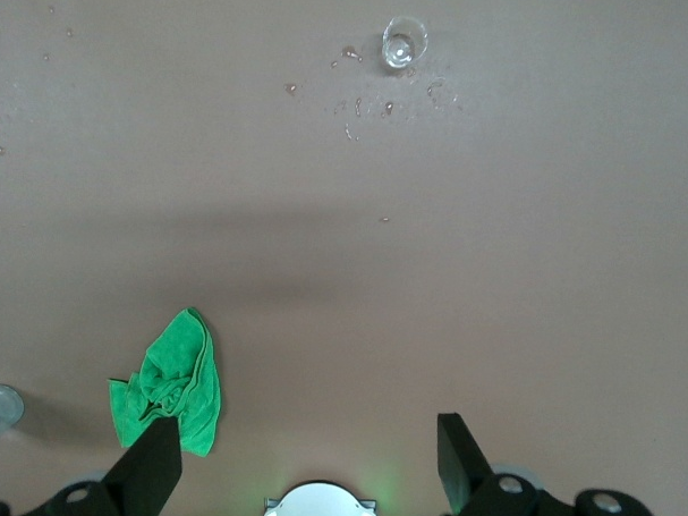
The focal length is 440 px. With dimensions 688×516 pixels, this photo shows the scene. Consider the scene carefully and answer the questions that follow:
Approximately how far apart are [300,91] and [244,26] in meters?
0.10

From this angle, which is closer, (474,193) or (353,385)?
(474,193)

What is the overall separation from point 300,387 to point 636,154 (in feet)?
1.89

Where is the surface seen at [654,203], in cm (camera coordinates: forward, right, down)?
(59.8, 42.4, -7.4)

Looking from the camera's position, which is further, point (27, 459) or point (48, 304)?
point (27, 459)

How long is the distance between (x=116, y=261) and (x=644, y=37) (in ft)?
2.50

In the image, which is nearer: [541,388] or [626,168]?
[626,168]

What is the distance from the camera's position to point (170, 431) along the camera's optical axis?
14.2cm

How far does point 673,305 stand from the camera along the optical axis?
2.082ft

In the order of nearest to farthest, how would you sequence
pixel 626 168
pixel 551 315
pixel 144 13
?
1. pixel 144 13
2. pixel 626 168
3. pixel 551 315

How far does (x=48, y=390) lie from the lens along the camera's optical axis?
0.69m

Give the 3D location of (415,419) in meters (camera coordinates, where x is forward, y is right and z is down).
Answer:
(0.690, 0.113, 0.254)

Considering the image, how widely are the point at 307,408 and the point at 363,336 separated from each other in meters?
0.15

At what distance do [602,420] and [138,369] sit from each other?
2.393 feet

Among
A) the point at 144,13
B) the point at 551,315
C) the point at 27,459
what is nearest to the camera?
the point at 144,13

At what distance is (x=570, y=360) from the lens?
660mm

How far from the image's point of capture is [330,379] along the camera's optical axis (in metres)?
0.67

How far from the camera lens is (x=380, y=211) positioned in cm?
60.7

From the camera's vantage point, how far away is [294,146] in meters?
0.59

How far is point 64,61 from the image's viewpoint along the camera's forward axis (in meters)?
0.56

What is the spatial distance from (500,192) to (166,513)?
760mm

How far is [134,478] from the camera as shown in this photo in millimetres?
114

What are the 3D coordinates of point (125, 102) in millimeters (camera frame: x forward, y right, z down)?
(576, -290, -206)
